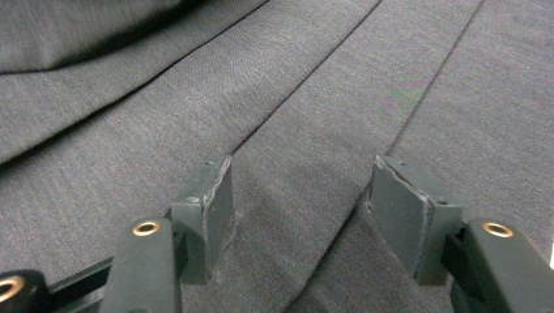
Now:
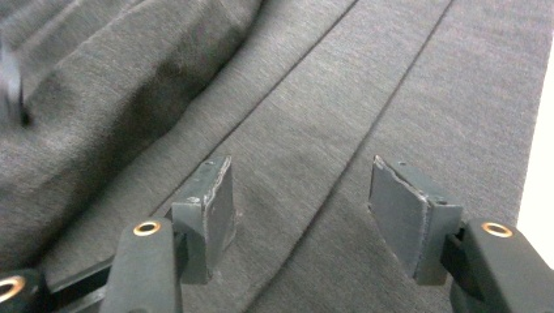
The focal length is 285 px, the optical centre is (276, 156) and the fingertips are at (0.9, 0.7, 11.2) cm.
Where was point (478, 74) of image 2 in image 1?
[508, 85]
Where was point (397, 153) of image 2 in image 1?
[424, 165]
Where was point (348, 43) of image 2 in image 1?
[371, 47]
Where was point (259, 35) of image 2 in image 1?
[278, 34]
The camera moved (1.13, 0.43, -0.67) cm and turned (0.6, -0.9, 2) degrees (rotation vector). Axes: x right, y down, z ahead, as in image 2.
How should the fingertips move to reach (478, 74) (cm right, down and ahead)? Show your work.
Same point in image 1: (508, 85)
Lens distortion: small
With the camera's turn undone = (508, 85) rotated by (-0.6, 0.9, -2) degrees = (512, 79)
Disparity in x = 512 - 478 = 34 px
Pixels from centre = 512 - 276 = 236 px
Depth = (focal length · move right - pixels from centre · move ahead) / disparity = (285 · 1.13 - 236 · (-0.67)) / 34 = (322.05 - (-158.12)) / 34 = 480.17 / 34 = 14.1 cm
Right of the camera = (x - centre x) · depth / focal length = (478 - 276) · 14.1 / 285 = 10.0 cm
Down from the camera = (y - centre y) · depth / focal length = (74 - 156) · 14.1 / 285 = -4.1 cm
Offset = (right, down, depth) - fingertips = (10.0, -4.1, 14.1) - (0.9, 0.7, 11.2) = (9.1, -4.8, 2.9) cm
Between the fingers? no
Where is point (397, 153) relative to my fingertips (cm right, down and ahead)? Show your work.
Same point in image 1: (424, 165)
Lens distortion: small
With the camera's turn undone = (424, 165) rotated by (-0.6, 0.9, -2) degrees = (430, 163)
Disparity in x = 430 - 397 = 33 px
Pixels from centre = 430 - 276 = 154 px
Depth = (focal length · move right - pixels from centre · move ahead) / disparity = (285 · 1.13 - 154 · (-0.67)) / 33 = (322.05 - (-103.18)) / 33 = 425.23 / 33 = 12.9 cm
Right of the camera = (x - centre x) · depth / focal length = (397 - 276) · 12.9 / 285 = 5.5 cm
Down from the camera = (y - centre y) · depth / focal length = (153 - 156) · 12.9 / 285 = -0.1 cm
Offset = (right, down, depth) - fingertips = (5.5, -0.1, 12.9) - (0.9, 0.7, 11.2) = (4.6, -0.8, 1.7) cm
Between the fingers? no
